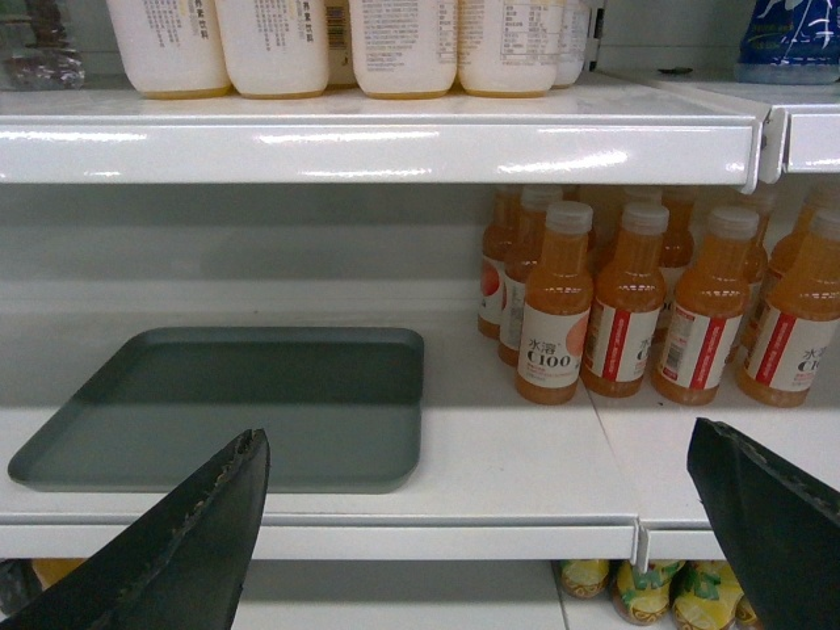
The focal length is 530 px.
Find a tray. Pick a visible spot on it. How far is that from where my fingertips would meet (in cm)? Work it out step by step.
Where the fingertips would meet: at (475, 444), depth ≈ 10.1 cm
Tray: at (334, 394), depth ≈ 53.3 cm
Forward = object depth - fingertip depth = 53.3 - 10.1 = 43.2 cm
Right of the fingertips ≈ -10.6 cm
Down from the fingertips ≈ 4.7 cm
Total distance = √(forward² + right² + down²) = √(43.2² + (-10.6)² + 4.7²) = 44.7 cm
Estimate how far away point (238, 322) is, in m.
0.665
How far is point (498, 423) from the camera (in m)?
0.500
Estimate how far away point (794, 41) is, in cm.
37.5
